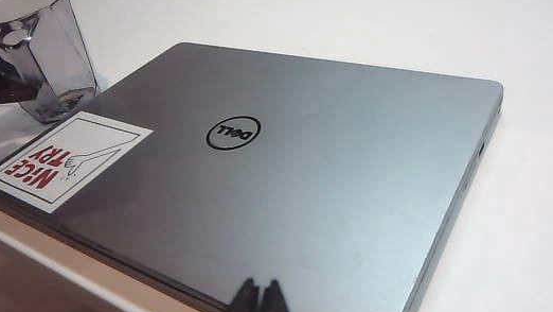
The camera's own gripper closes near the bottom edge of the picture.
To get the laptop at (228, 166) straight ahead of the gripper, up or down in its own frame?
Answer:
down
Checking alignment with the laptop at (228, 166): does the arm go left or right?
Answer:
left
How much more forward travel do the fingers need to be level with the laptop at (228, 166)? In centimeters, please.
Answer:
18.6 centimeters
